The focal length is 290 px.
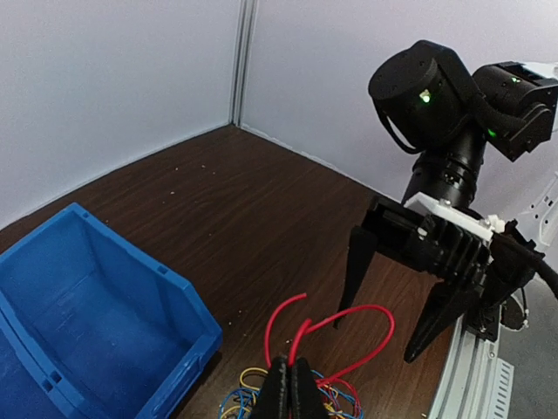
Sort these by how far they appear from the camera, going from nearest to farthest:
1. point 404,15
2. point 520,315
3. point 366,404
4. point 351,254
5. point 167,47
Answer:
point 351,254, point 366,404, point 520,315, point 404,15, point 167,47

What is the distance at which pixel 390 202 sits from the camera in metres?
0.201

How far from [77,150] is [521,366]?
2.955 feet

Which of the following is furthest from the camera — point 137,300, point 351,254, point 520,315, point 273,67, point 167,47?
point 273,67

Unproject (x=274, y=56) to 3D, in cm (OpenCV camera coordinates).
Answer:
(-3.2, -42.6, 69.2)

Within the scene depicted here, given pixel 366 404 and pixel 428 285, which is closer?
pixel 366 404

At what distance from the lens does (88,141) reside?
19.57 inches

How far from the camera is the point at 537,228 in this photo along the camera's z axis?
31.3 cm

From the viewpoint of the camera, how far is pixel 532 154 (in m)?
0.454

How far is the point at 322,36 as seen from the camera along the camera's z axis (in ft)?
1.959

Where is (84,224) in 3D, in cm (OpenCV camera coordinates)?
(-24.4, 0.7, 29.7)

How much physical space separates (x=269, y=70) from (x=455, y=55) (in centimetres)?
65.4

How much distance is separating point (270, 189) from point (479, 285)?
493mm

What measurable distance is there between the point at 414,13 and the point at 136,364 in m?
0.751

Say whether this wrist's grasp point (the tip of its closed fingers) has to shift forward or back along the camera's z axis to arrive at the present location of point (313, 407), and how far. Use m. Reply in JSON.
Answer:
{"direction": "back", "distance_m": 0.031}

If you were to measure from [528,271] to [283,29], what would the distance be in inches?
28.84

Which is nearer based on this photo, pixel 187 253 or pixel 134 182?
pixel 187 253

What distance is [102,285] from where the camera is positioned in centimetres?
34.4

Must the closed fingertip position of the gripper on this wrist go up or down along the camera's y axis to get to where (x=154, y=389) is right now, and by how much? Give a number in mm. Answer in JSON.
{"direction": "down", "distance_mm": 133}

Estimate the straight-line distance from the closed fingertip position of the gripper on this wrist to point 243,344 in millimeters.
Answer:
262

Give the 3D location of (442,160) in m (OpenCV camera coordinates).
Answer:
(0.121, -0.046, 0.204)

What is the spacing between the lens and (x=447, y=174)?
202mm

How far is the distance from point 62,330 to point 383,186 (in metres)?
0.709

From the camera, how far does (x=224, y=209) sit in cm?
51.5

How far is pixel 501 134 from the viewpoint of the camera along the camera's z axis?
179 mm

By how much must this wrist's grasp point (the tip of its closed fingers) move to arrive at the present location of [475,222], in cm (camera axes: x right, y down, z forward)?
(10.0, -5.1, 4.1)

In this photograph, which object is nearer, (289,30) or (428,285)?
(428,285)
